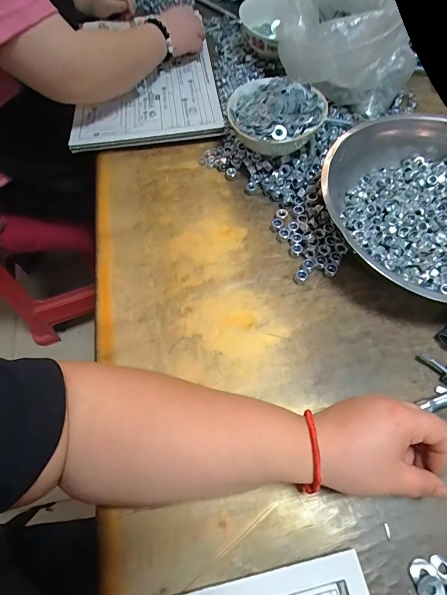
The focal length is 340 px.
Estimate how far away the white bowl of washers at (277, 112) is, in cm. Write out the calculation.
Edge pixels: (227, 116), (327, 116)
Real size ≈ 14.2 cm
Size in the image = 327 - 227 = 100 px
Depth = focal length · real size / size in the image = 340 · 14.2 / 100 = 48.3 cm
